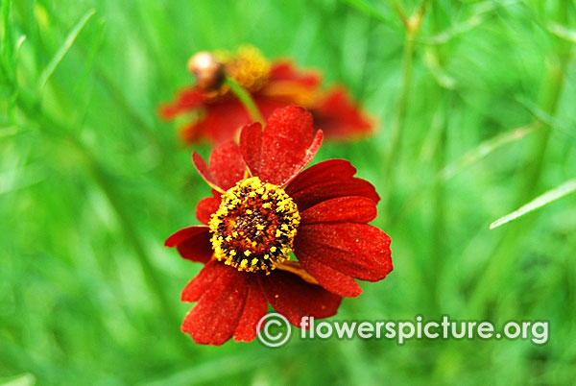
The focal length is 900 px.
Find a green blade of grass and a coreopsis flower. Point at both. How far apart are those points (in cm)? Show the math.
Green blade of grass: pixel (64, 49), depth ≈ 11.6 cm
Coreopsis flower: pixel (276, 230), depth ≈ 10.6 cm
Difference across the image ≈ 3.6 cm
Depth difference = 11.6 − 10.6 = 1.0 cm
Total distance = √(difference across the image² + depth difference²) = √(3.6² + 1.0²) = 3.7 cm
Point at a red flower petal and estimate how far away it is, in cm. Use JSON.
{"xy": [328, 184], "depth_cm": 10.6}
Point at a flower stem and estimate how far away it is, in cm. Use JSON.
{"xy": [245, 100], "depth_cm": 13.1}
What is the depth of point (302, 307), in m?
0.106
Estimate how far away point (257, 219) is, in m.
0.108
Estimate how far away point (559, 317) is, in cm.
16.8
